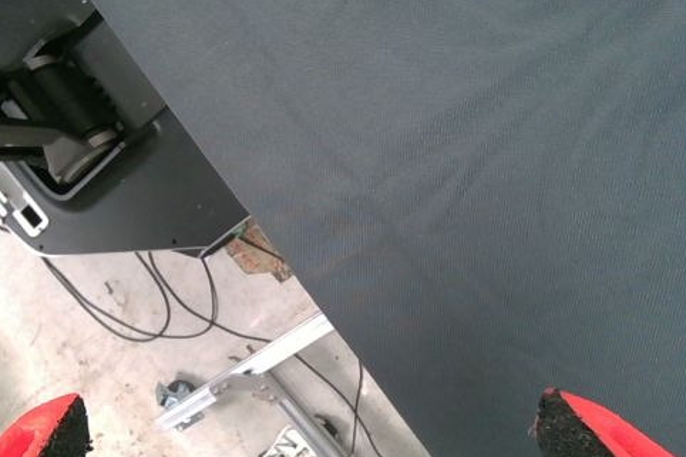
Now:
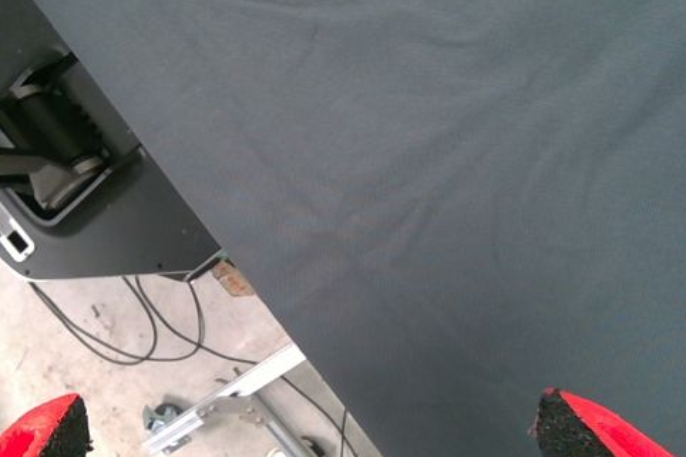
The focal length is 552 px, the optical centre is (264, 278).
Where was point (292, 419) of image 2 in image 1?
[305, 397]
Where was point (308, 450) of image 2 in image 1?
[320, 428]
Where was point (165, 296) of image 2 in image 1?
[179, 273]
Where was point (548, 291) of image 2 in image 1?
[597, 258]
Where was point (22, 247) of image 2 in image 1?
[35, 221]
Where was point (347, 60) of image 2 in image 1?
[388, 9]
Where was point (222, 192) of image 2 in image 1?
[251, 153]
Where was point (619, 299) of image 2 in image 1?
[674, 268]
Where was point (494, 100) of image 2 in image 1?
[547, 51]
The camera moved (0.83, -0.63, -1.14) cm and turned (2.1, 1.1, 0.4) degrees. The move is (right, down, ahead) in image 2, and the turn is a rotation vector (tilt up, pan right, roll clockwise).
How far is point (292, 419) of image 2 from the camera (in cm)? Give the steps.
Match in image 1: (305, 397)
Lens distortion: small
Without the rotation = (305, 397) rotated by (-2.1, -1.1, -0.4) degrees = (296, 418)
Disparity in x = 296 - 292 = 4 px, too small to triangulate
Depth by eye ~ 142.0 cm
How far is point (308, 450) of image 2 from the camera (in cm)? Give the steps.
Match in image 1: (320, 428)
Lens distortion: small
Without the rotation = (320, 428) rotated by (-2.1, -1.1, -0.4) degrees = (311, 449)
Disparity in x = 311 - 308 = 3 px, too small to triangulate
Depth by eye ~ 135.6 cm
